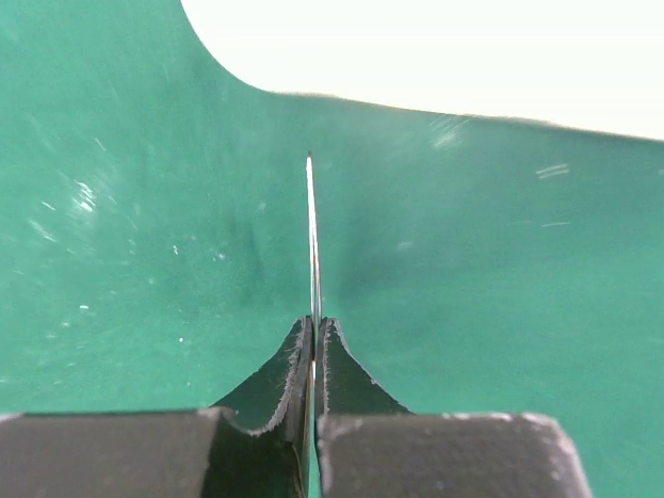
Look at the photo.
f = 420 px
What's the depth to the spot at column 596, row 482? Roughly is fine. 9 in
Looking at this photo, is the spot at column 200, row 346 farther from the camera than the spot at column 34, row 196? Yes or no? yes
Need depth of the spot at column 281, row 275 from the camera. Roughly is fine. 7 in
As seen in the photo, which lies farther from the camera: the spot at column 568, row 487 or the spot at column 649, row 148? the spot at column 649, row 148
what depth is the spot at column 374, row 195 at
Roughly is fine. 6 in
How far are the spot at column 200, row 346 and the spot at column 649, row 148 from each other? Roughly is fine. 8 in
Give an estimate of the distance between the spot at column 596, row 482 and the spot at column 374, row 195. Roughly is fine. 8 in
